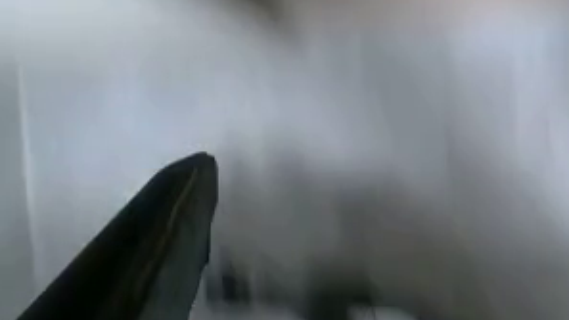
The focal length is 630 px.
In this image, the depth of pixel <443, 123> is roughly 27 in.
The range from the camera to pixel <341, 46> is 29 in.
In camera coordinates, pixel <318, 66> has a depth of 30 in.
Pixel <320, 271> sits 29 in from the camera.
